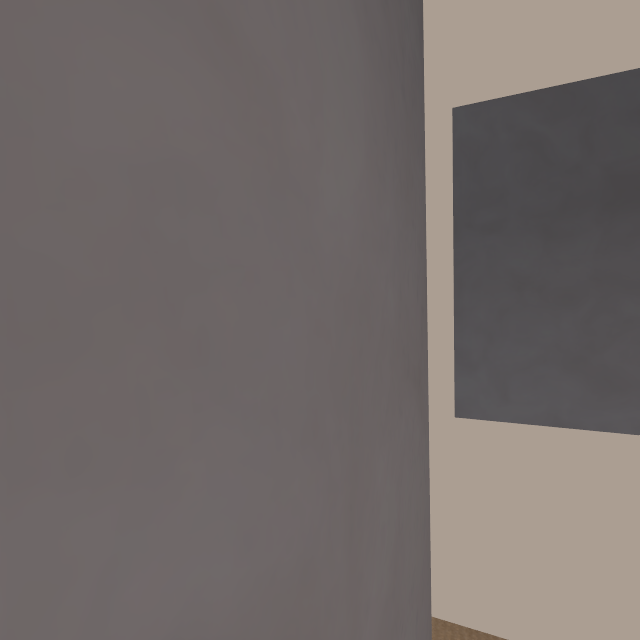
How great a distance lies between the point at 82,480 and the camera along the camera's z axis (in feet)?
0.486

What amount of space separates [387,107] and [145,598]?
0.680 metres

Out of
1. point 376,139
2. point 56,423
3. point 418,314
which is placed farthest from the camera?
point 418,314

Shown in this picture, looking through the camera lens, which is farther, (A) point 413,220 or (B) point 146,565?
(A) point 413,220

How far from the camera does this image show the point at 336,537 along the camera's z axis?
15.89 inches

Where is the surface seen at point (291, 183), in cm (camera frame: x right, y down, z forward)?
(-2.3, -11.2, 30.9)

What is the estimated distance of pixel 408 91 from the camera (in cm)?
79.0

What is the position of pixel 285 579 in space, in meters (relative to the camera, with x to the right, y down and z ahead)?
(-0.027, 0.207, 0.300)

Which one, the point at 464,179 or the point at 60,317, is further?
the point at 464,179

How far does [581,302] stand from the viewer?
296.0 centimetres

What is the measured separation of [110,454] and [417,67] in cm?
104.1

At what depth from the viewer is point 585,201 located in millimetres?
2887

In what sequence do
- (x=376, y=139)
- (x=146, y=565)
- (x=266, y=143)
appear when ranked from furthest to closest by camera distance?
(x=376, y=139) → (x=266, y=143) → (x=146, y=565)

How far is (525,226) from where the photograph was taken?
306.2 centimetres

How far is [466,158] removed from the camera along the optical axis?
10.453 ft

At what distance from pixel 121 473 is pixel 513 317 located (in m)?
3.452

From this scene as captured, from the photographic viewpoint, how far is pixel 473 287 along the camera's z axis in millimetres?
3261

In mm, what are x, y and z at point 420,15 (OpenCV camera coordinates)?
(251, -761, 941)

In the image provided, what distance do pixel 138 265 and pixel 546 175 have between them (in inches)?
139.65

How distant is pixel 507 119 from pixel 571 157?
22.76 inches

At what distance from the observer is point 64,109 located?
0.142m

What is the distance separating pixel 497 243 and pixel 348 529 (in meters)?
3.205

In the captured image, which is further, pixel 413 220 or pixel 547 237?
pixel 547 237
